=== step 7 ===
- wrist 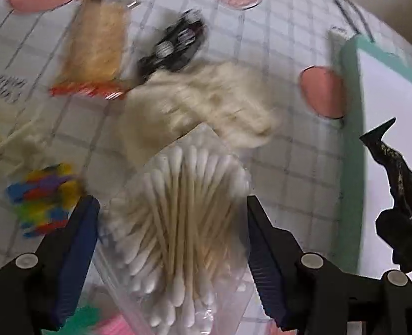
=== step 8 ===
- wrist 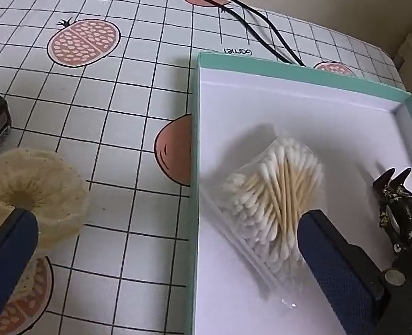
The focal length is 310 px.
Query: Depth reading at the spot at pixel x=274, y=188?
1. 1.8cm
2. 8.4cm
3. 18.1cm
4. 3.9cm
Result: 3.
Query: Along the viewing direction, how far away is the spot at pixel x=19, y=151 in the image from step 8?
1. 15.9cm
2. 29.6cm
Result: 1.
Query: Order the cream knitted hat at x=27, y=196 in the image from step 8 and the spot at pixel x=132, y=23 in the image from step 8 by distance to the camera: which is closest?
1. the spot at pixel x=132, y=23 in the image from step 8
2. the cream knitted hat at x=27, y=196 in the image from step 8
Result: 2.
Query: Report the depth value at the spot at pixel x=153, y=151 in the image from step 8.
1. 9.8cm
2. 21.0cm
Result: 2.
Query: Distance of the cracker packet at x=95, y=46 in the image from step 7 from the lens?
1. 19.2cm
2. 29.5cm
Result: 1.
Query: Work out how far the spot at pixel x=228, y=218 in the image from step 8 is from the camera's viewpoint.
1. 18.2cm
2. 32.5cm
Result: 1.
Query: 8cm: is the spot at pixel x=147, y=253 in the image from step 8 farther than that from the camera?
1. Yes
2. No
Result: 1.
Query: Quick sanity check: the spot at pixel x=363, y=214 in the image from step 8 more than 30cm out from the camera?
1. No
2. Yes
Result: 1.
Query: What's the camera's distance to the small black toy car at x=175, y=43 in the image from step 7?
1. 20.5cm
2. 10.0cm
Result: 1.
